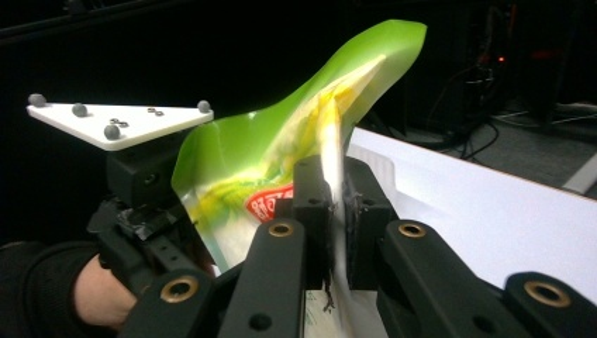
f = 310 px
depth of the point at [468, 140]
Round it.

About 174 centimetres

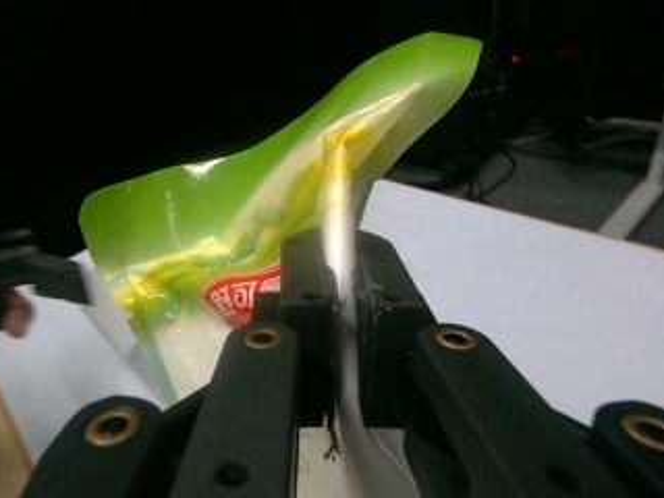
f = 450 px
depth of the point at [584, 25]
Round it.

About 173 centimetres

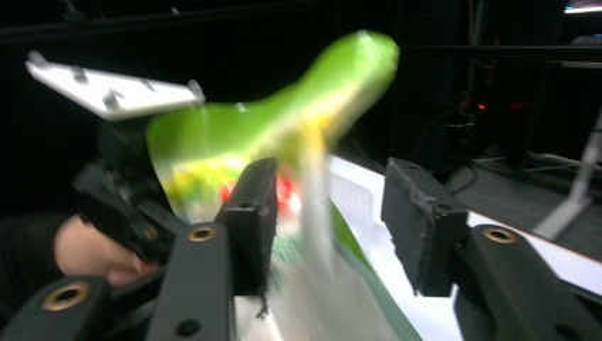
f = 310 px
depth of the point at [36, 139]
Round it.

About 97 centimetres

